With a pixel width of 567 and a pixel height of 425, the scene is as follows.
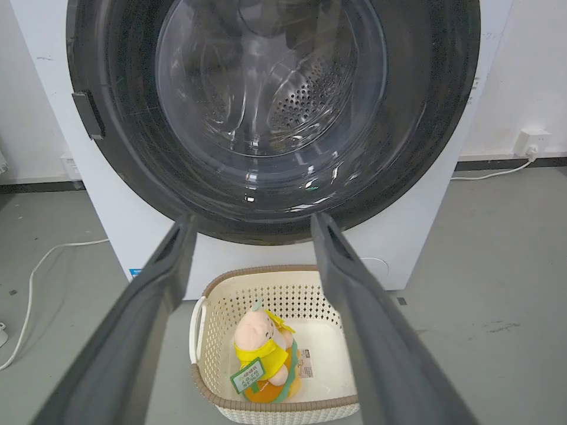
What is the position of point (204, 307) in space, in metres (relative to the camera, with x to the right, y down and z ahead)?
(-0.141, 0.168, 0.500)

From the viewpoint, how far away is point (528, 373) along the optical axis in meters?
0.563

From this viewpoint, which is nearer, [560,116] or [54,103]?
[54,103]

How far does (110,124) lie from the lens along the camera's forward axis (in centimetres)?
35.8

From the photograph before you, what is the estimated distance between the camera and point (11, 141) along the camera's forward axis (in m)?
0.919

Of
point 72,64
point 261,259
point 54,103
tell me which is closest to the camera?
point 72,64

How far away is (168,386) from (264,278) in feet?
0.892

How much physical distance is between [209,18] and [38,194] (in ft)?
3.774

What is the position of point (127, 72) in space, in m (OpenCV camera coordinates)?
(-0.197, -0.177, 0.340)

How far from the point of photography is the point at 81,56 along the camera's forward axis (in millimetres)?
306

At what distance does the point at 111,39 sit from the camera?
31.0cm

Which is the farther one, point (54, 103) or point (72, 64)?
point (54, 103)

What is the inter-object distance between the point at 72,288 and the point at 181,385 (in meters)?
0.417

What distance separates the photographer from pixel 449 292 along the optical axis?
0.710 m

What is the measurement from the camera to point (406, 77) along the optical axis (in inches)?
14.00

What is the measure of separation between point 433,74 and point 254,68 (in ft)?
0.749

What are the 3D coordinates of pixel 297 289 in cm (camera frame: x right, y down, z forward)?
(2.5, 15.7, 59.0)

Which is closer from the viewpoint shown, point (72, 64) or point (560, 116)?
point (72, 64)

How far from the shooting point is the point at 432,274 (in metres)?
0.752

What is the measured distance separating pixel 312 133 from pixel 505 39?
32.86 inches

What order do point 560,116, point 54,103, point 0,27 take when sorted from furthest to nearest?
point 560,116
point 0,27
point 54,103

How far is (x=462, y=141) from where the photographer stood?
0.453 meters

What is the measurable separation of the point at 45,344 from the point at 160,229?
405mm
